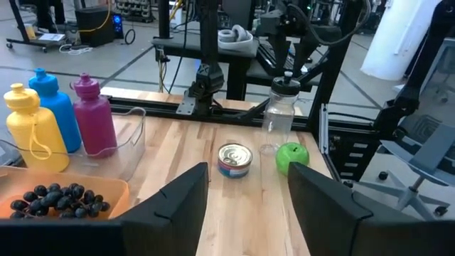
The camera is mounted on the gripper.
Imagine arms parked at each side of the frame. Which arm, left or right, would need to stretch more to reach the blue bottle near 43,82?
right
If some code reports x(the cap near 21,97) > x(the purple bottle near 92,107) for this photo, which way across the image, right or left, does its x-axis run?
left
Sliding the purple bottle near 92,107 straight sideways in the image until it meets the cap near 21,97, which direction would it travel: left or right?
left
